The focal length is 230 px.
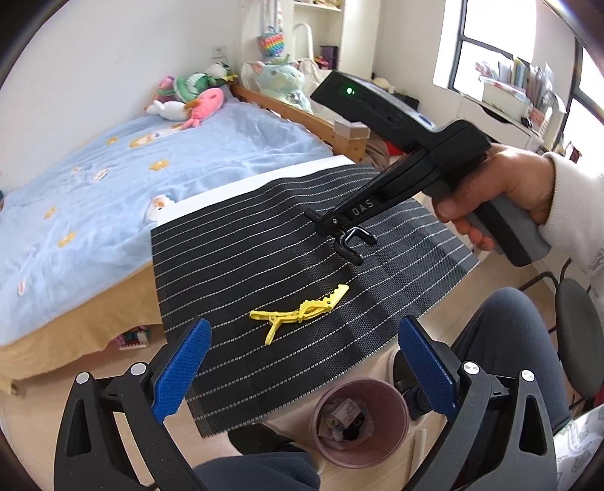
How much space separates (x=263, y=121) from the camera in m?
0.68

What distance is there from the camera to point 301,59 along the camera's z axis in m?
1.02

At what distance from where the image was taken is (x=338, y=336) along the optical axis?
0.722 feet

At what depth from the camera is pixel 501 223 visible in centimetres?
12.3

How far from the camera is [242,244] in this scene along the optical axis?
0.952 feet

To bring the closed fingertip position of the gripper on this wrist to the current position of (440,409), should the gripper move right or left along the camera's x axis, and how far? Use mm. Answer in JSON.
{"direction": "right", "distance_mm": 50}

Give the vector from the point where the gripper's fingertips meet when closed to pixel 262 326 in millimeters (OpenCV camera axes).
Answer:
(-42, 36, 91)

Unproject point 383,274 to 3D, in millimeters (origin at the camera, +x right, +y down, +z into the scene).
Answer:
(96, 21, 271)

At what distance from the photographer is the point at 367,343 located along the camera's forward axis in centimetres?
21.4

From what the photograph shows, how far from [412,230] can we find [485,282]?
912 mm

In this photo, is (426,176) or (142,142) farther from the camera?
(142,142)

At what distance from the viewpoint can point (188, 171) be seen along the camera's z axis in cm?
51.1

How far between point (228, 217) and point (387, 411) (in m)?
0.55

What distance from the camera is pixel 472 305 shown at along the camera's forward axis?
2.578ft

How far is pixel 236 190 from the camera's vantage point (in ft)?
1.21

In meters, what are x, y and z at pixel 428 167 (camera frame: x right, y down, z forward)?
(0.071, -0.051, 0.113)

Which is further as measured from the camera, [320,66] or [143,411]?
[320,66]

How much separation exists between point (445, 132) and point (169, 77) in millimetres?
1445

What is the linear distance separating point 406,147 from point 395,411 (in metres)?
0.54

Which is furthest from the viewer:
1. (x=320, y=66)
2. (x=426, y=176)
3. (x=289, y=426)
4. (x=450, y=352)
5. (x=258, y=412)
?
(x=320, y=66)

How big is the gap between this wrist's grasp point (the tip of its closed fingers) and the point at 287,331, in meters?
0.10

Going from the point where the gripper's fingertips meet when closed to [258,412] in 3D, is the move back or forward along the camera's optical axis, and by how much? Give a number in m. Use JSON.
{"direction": "forward", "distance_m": 0.039}

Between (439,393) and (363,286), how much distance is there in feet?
0.62

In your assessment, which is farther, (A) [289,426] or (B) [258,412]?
(A) [289,426]

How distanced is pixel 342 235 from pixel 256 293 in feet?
0.36

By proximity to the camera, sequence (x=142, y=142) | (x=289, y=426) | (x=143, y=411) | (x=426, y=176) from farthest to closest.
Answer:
1. (x=142, y=142)
2. (x=289, y=426)
3. (x=426, y=176)
4. (x=143, y=411)

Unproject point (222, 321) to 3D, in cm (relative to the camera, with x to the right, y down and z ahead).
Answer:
(-8.5, 6.7, 22.4)
